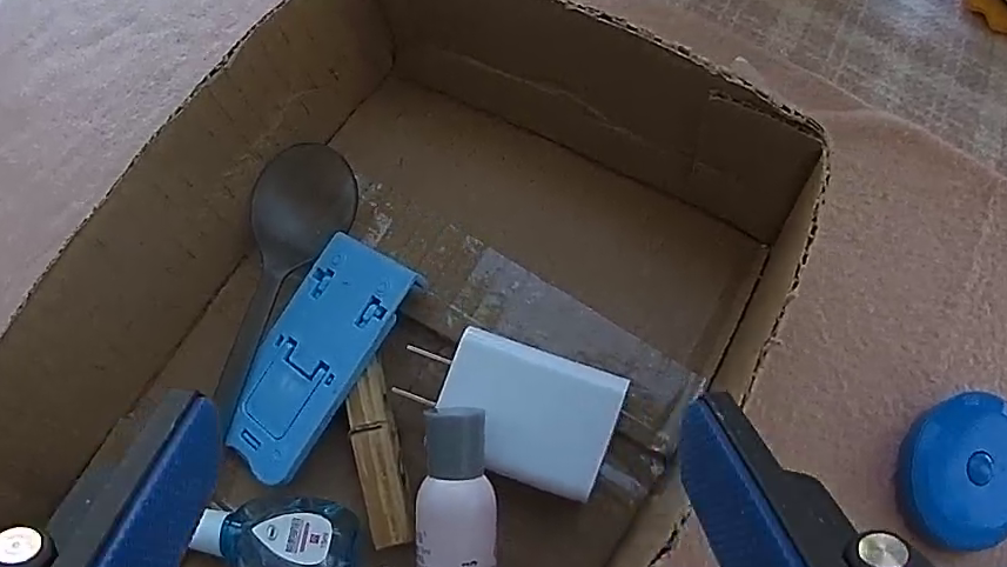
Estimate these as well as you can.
Is the blue stand near [315, 354] lost if only the right half of the frame is kept?
A) yes
B) no
-> A
Going by the picture, should the blue disc be shifted right or left to make it less off-centre?
A) left
B) right
-> A
